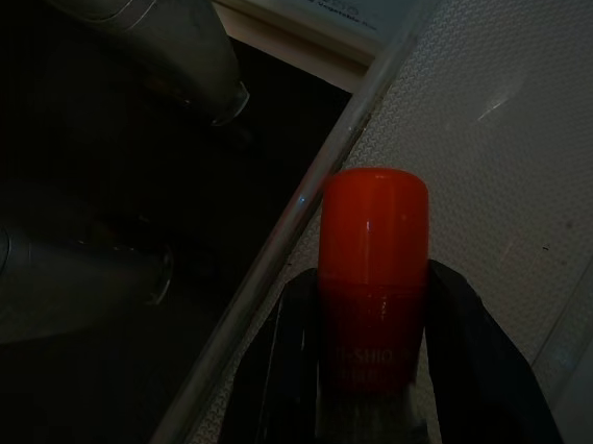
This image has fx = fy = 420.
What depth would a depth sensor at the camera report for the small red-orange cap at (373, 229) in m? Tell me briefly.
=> Estimated at 0.090 m.
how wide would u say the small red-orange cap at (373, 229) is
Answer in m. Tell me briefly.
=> My estimate is 0.024 m.
